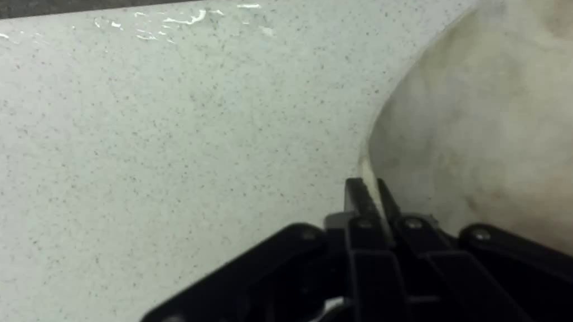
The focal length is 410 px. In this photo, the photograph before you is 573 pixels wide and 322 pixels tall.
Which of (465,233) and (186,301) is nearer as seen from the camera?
(186,301)

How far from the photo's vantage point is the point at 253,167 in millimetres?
291

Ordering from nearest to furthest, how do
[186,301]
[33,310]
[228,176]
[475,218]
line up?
[186,301] → [475,218] → [228,176] → [33,310]

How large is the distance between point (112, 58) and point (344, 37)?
0.533ft

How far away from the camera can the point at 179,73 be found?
285 millimetres

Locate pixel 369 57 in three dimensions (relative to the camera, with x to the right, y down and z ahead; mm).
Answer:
(55, -69, 271)

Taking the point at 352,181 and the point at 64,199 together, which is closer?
the point at 352,181

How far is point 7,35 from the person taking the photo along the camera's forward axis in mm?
292

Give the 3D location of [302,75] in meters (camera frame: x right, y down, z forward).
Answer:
(0.011, -0.058, 0.277)

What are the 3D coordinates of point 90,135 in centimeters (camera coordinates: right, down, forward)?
(-14.3, -1.9, 29.9)

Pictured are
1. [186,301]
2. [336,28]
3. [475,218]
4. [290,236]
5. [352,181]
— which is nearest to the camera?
[186,301]

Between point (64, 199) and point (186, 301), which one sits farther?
point (64, 199)

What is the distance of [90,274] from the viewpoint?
1.043 ft

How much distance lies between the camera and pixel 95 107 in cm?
29.5

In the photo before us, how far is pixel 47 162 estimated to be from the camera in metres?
0.306

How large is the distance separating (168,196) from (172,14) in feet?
0.425

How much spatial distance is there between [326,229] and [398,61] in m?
0.173

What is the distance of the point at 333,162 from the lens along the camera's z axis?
0.932ft

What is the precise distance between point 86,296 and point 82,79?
0.546 feet

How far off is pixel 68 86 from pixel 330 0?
0.195 m

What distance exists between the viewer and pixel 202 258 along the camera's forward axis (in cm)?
30.6

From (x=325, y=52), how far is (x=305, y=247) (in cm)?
18.7

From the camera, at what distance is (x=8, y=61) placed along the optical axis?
29.5 cm
